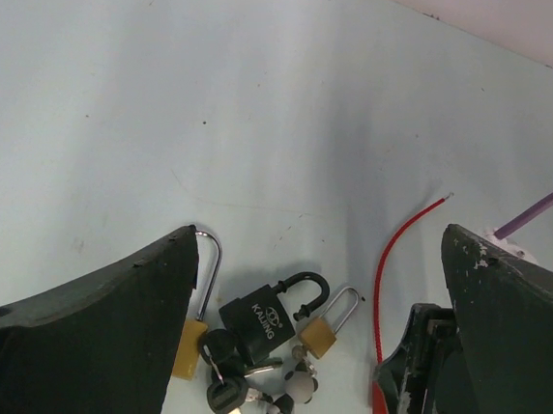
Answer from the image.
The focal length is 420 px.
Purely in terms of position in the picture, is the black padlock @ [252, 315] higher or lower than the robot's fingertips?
lower

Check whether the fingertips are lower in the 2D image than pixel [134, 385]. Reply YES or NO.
NO

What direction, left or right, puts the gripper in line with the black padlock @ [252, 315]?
left

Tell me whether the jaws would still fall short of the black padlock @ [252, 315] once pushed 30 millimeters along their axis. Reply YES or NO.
YES

